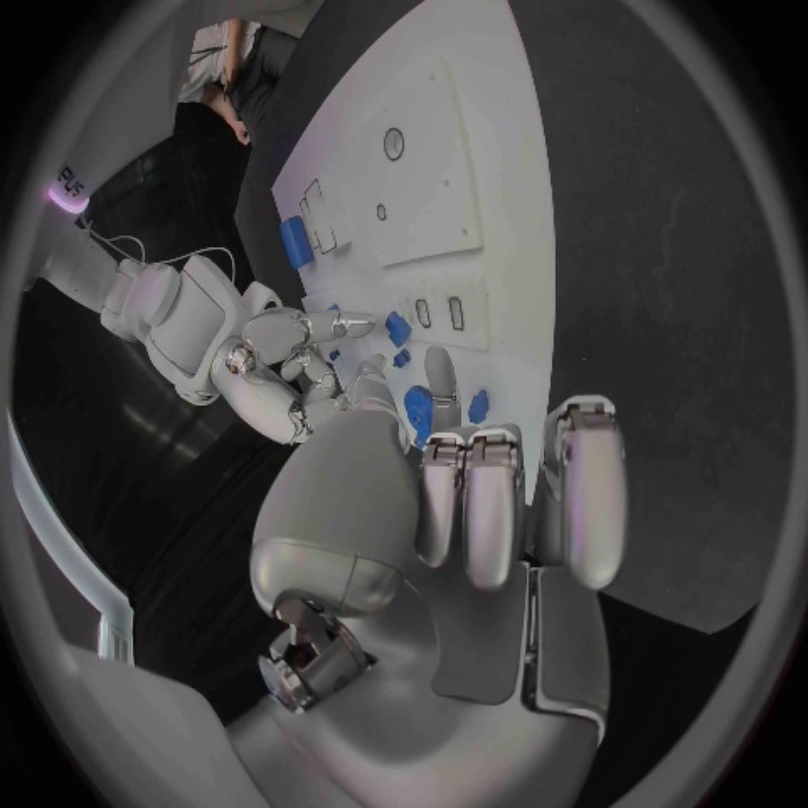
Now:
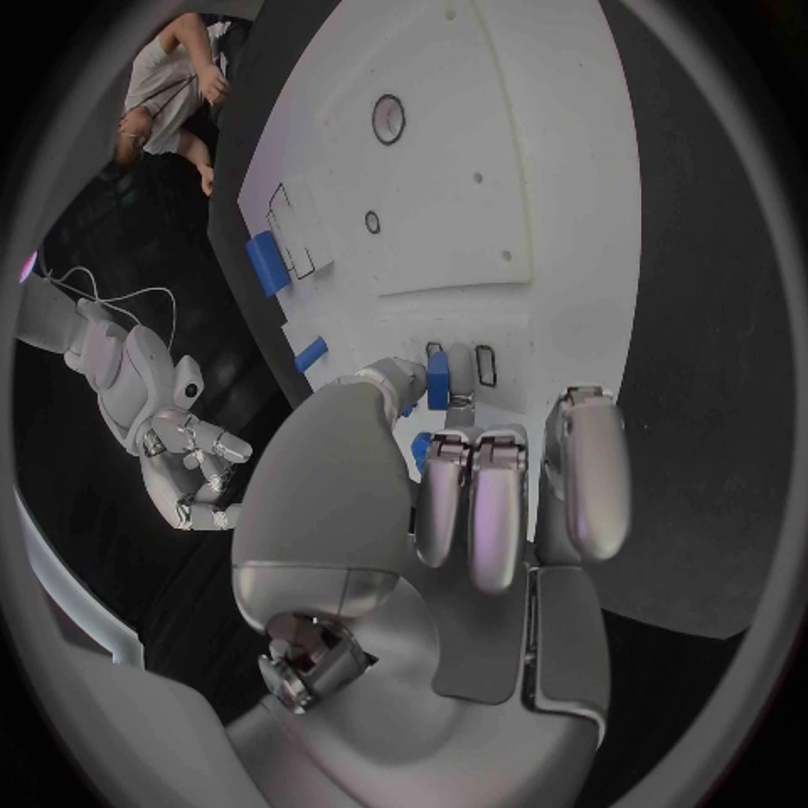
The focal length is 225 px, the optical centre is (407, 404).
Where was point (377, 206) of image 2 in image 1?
[385, 201]
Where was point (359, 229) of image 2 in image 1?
[371, 217]
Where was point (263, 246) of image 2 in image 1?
[294, 227]
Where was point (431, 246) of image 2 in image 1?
[418, 228]
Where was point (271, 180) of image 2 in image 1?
[307, 176]
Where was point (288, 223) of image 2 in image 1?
[318, 210]
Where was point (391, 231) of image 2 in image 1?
[393, 218]
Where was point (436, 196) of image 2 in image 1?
[422, 195]
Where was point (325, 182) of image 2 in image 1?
[349, 182]
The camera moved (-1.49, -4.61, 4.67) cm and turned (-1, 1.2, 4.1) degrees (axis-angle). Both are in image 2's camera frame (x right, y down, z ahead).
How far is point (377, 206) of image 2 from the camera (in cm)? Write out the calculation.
Same point in image 1: (385, 201)
Lens distortion: too large to triangulate
Estimated depth ≈ 10.9 cm
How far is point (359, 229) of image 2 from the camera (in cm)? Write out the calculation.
Same point in image 1: (371, 217)
Lens distortion: too large to triangulate
Estimated depth ≈ 12.7 cm
